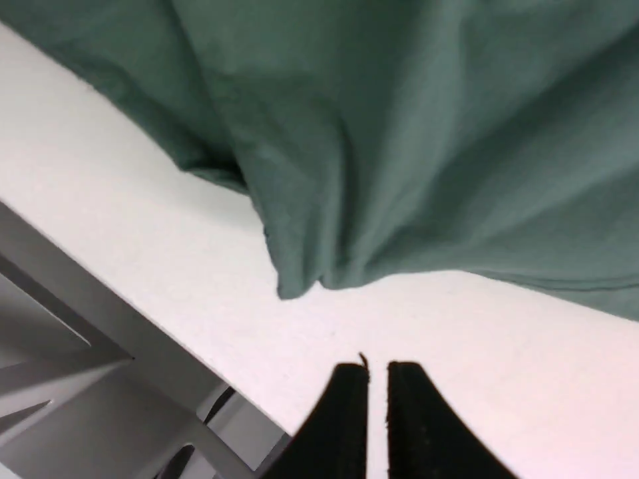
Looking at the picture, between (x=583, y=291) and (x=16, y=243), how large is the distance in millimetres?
212

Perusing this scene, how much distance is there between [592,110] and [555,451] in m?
0.127

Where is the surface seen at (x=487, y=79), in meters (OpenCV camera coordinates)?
(0.055, -0.052, 0.194)

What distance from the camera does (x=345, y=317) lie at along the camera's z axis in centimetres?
22.4

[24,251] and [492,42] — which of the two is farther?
[24,251]

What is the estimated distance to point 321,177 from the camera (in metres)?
0.211

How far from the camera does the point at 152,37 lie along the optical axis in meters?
0.210

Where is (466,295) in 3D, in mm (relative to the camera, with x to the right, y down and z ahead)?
(53, 20, 214)

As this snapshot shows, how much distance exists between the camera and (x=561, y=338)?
213mm

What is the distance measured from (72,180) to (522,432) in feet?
0.631

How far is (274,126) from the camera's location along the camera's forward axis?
209 mm

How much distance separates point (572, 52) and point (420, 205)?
0.068 metres

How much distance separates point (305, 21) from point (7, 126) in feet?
0.383

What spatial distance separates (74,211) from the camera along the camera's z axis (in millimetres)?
233

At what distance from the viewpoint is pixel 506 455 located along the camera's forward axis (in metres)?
0.228

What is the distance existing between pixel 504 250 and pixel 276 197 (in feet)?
0.265

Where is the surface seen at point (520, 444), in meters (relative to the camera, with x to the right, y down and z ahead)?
(0.077, 0.078, 0.226)

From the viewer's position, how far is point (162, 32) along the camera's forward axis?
208mm

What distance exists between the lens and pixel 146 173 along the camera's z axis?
22.4 cm
